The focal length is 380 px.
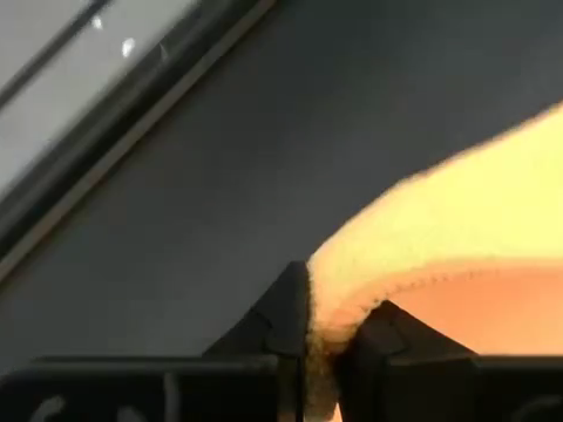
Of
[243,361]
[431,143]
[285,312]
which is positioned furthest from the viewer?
[431,143]

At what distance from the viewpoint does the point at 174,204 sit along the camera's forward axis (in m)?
0.21

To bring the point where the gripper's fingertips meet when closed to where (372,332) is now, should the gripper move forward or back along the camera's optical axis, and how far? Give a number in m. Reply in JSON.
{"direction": "back", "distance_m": 0.043}

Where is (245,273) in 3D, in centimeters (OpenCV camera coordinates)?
(-1.8, 3.2, 19.4)

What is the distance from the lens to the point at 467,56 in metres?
0.20

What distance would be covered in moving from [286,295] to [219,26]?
19.3 centimetres

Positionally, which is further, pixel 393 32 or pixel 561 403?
pixel 393 32

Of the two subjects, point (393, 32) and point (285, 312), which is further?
point (393, 32)

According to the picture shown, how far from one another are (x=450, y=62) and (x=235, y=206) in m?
0.14

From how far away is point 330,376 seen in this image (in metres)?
0.08

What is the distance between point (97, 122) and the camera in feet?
0.70

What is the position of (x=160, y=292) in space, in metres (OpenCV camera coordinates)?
(-0.064, 0.043, 0.200)

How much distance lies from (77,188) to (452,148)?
0.677 ft

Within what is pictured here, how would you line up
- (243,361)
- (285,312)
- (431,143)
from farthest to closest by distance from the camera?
1. (431,143)
2. (285,312)
3. (243,361)

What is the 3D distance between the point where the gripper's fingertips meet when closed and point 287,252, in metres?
0.08

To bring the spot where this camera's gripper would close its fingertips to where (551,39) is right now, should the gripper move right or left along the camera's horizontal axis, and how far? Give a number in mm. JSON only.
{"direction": "right", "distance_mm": 130}

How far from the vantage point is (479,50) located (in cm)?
20.0

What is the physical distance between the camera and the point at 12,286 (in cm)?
21.5

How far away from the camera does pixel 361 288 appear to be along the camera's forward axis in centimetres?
8.0

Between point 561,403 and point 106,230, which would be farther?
point 106,230

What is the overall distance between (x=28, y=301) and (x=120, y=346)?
6.3cm

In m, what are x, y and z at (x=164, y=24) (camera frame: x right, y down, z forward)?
(-0.067, -0.108, 0.218)

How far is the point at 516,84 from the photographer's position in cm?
19.3

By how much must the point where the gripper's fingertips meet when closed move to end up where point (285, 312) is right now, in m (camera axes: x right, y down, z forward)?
(-0.009, -0.001, -0.037)

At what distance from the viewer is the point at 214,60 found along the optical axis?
0.23 metres

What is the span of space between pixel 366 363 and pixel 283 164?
14.8cm
